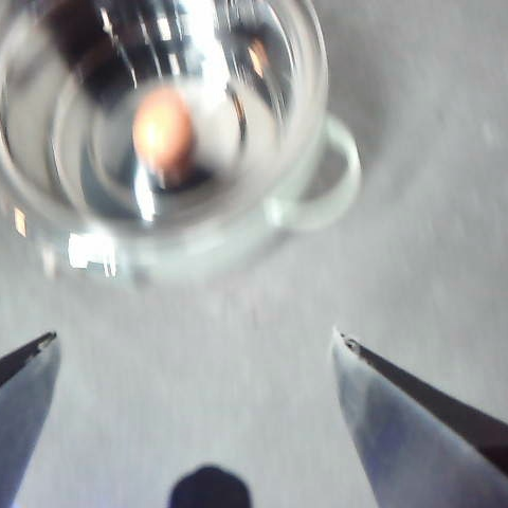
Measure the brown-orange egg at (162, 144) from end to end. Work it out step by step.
Physical size ~ 7.9 cm
Edge pixels: (162, 88), (162, 180)
Size in the image = 180 - 88 = 92 px
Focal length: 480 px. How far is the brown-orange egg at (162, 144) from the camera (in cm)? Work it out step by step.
Depth = focal length * physical size / size in the image = 480 * 7.9 / 92 = 41.2 cm
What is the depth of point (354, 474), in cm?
37.0
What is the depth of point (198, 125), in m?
0.40
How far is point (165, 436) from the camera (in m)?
0.39
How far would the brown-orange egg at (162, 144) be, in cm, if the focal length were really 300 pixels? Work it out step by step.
Depth = focal length * physical size / size in the image = 300 * 7.9 / 92 = 25.8 cm
